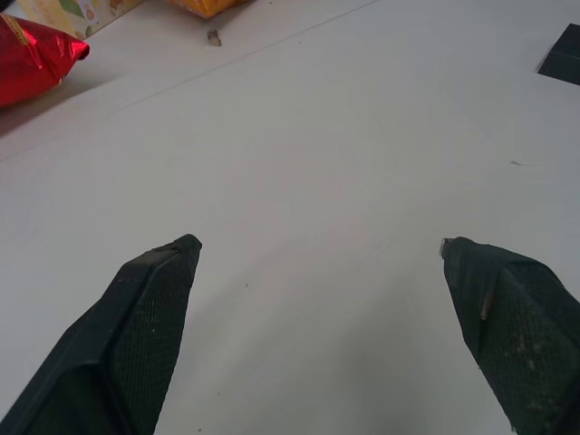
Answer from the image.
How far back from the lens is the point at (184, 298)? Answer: Roughly 8.9 cm from the viewpoint.
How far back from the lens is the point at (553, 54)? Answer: Roughly 25.1 cm from the viewpoint.
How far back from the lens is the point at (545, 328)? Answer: Roughly 6.1 cm from the viewpoint.
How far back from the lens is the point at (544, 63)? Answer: Roughly 26.2 cm from the viewpoint.
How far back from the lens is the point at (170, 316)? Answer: Roughly 7.9 cm from the viewpoint.
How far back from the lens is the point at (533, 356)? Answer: Roughly 6.3 cm from the viewpoint.
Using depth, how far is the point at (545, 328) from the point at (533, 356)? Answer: About 0.6 cm, straight-line.
